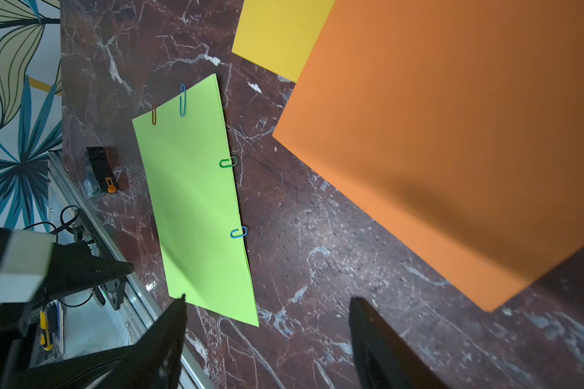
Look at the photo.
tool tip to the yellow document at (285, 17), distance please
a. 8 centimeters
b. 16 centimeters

b. 16 centimeters

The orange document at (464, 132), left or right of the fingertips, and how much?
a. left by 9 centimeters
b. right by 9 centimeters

b. right by 9 centimeters

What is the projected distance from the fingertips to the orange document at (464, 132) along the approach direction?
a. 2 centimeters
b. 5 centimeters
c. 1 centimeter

b. 5 centimeters

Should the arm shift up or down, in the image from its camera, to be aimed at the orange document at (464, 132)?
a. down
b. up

b. up

